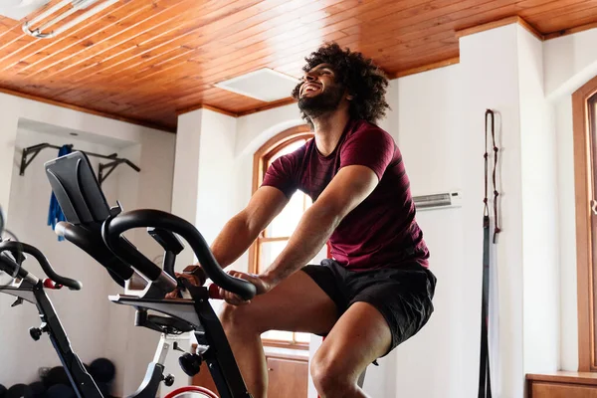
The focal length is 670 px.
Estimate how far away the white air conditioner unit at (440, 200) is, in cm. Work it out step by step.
Endpoints: (413, 201), (461, 198)
True size ~ 30.1 cm
Size in pixels = sqrt((461 - 413)**2 + (201 - 198)**2) = 48 px
Depth = focal length * true size / size in pixels = 670 * 30.1 / 48 = 420.1 cm
